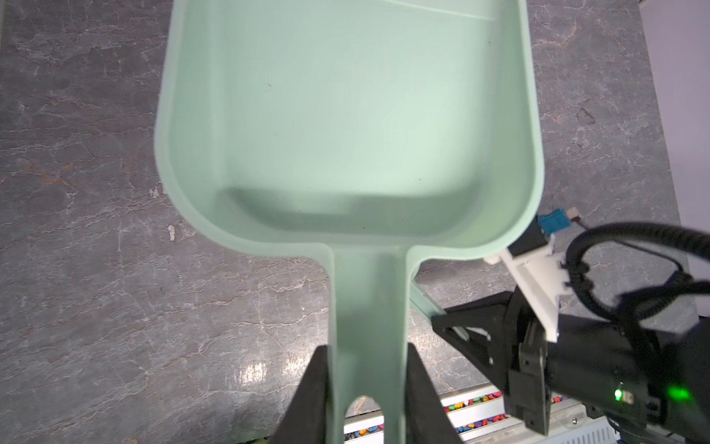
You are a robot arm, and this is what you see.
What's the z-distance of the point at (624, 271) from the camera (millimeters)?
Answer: 471 millimeters
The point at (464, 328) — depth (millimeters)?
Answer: 255 millimeters
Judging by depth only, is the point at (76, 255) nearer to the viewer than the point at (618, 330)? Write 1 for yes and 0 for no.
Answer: 0
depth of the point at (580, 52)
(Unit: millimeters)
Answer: 512 millimeters
